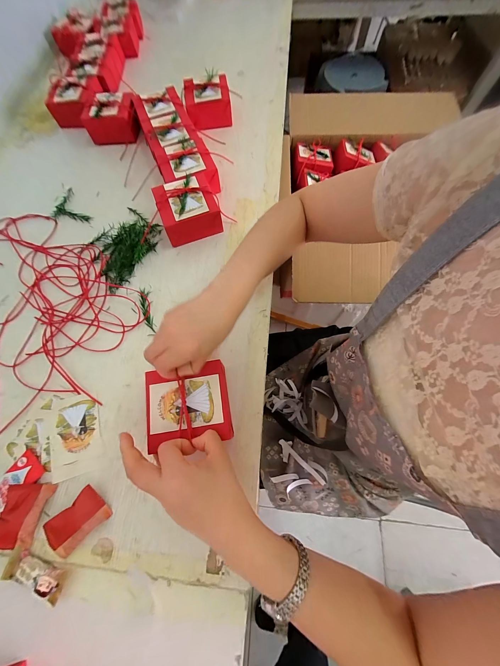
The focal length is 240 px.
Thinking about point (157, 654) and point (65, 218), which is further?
point (65, 218)

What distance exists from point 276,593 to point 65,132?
0.965 metres

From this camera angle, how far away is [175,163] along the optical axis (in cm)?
45.3

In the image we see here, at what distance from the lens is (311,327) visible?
1098 millimetres

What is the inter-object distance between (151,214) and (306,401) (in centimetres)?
51.0

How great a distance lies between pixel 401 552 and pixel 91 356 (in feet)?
4.139

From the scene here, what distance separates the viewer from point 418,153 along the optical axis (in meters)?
0.210

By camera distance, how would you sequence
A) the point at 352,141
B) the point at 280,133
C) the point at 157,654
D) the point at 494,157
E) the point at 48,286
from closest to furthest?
the point at 494,157 < the point at 157,654 < the point at 48,286 < the point at 280,133 < the point at 352,141

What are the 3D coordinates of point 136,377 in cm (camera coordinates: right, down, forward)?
(-17.4, 6.9, 36.4)

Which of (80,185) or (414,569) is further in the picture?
(414,569)

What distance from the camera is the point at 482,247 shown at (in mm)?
169

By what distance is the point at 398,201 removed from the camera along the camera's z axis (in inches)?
9.14

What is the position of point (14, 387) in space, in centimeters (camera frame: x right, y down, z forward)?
(-36.5, 8.4, 36.8)

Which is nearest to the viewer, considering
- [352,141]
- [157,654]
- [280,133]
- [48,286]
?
[157,654]

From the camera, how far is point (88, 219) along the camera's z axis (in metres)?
0.488

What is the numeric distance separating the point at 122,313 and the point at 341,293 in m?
0.457

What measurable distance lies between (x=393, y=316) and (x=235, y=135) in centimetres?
57.6

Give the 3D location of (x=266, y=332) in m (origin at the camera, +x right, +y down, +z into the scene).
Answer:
(0.026, 0.000, 0.385)

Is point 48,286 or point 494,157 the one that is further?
point 48,286

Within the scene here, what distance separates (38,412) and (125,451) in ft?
0.681

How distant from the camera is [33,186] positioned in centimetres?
52.4

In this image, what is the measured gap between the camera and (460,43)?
3.617ft

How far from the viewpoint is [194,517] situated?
0.731 feet
